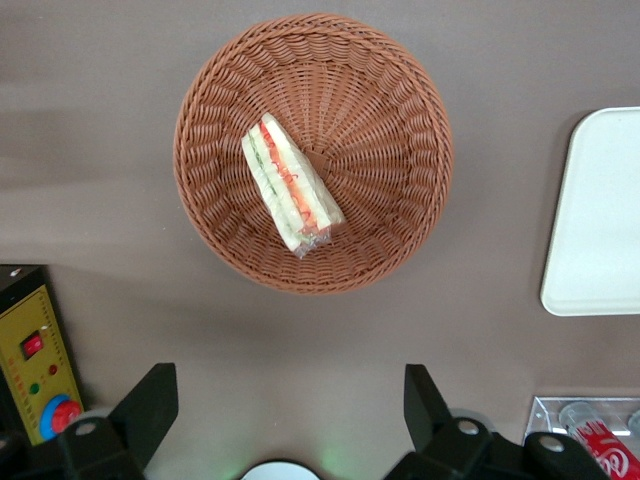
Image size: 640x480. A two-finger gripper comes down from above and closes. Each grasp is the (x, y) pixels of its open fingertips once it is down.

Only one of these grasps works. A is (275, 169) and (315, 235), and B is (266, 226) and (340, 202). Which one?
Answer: B

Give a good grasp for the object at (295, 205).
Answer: [[267, 226], [326, 179]]

